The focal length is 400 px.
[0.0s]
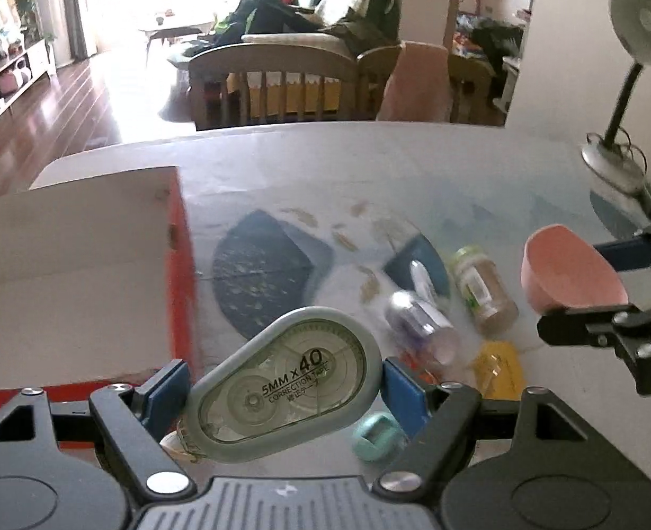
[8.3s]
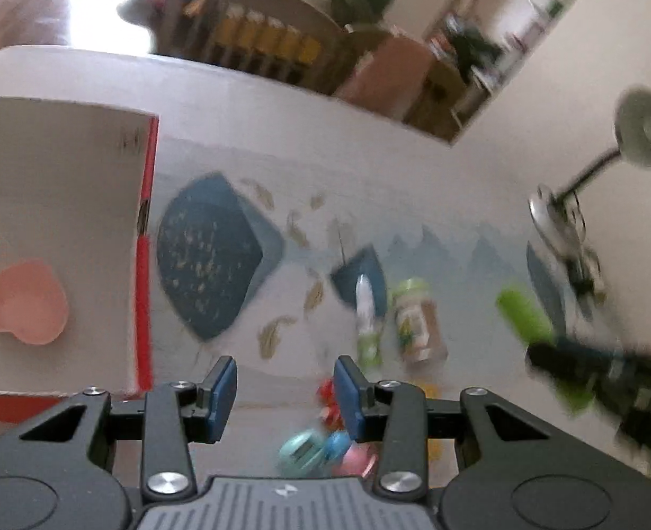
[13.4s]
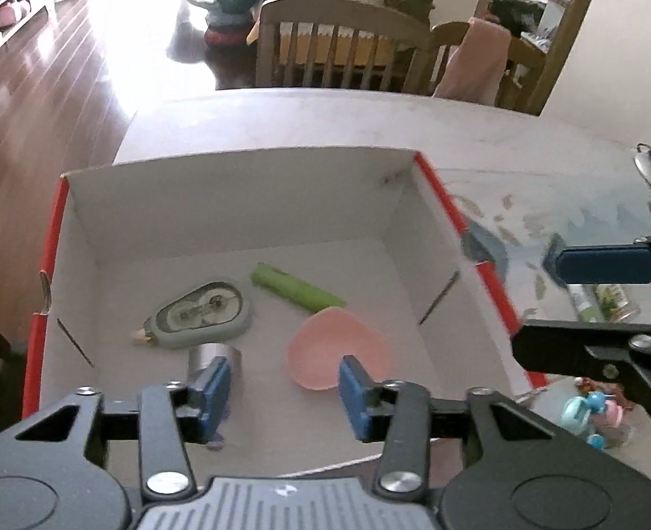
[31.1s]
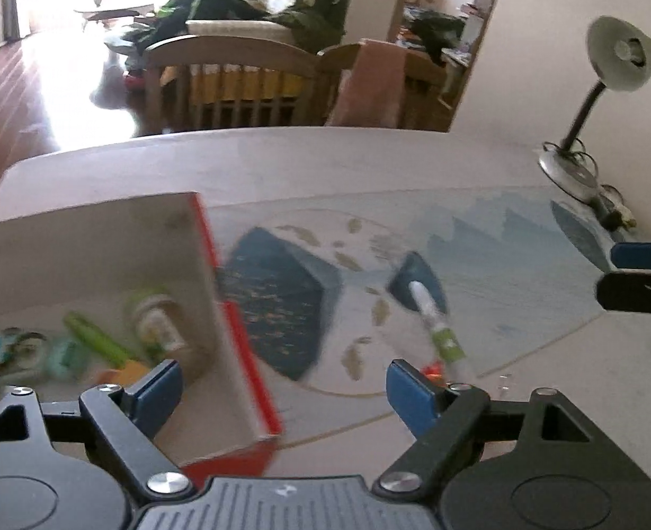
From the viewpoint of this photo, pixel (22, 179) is 42.7 cm away.
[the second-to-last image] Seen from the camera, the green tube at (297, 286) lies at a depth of 32.2 cm.
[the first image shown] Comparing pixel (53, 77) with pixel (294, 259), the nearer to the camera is pixel (294, 259).
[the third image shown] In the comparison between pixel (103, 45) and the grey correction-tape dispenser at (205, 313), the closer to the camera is the grey correction-tape dispenser at (205, 313).
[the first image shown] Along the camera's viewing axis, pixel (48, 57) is 281.9 cm out.
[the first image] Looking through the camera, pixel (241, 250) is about 41.5 cm away.
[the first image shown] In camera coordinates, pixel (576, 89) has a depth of 91.1 cm.
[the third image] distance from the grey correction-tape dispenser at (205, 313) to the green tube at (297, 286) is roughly 7.8 cm
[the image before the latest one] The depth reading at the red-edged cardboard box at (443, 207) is 28.7 cm.
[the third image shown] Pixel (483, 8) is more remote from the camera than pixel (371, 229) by 143.0 cm.
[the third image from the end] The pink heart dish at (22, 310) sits 22.3 cm from the camera.
